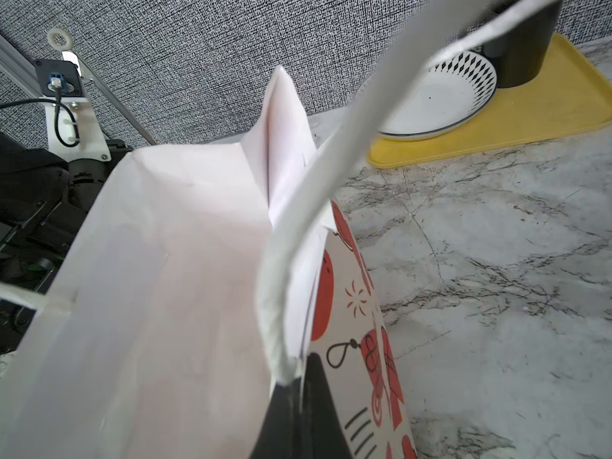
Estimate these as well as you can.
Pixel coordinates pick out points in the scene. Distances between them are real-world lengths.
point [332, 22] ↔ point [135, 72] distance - 44cm
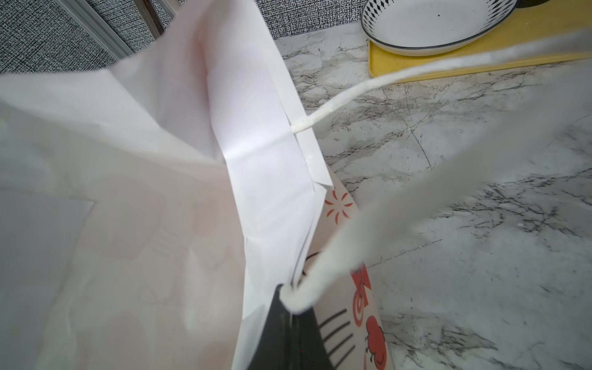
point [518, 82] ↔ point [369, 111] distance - 19cm
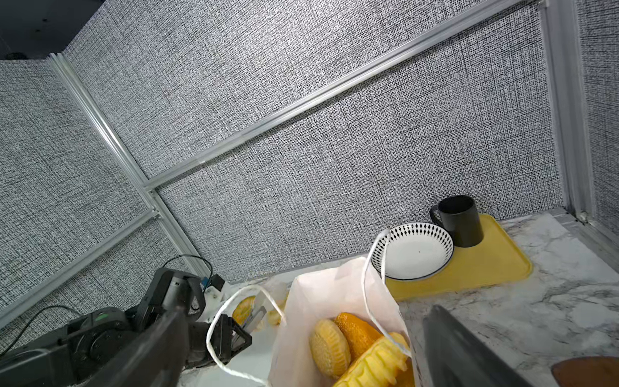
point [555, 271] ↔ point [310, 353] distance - 51cm
